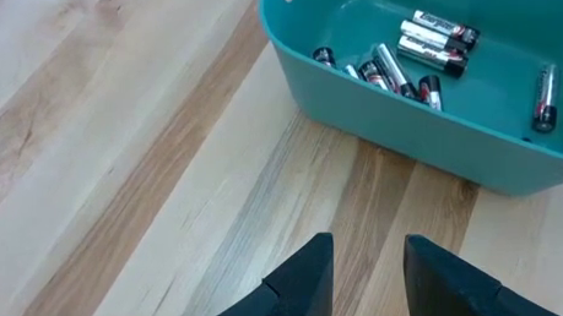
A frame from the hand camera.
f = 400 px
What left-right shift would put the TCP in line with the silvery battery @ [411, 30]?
Right 43 mm

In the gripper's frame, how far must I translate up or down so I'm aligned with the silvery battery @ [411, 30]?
Up 64 mm

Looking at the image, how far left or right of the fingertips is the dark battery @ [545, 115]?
Right 126 mm

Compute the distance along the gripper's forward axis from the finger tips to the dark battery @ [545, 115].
About 161 mm

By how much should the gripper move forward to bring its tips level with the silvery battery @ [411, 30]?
About 205 mm

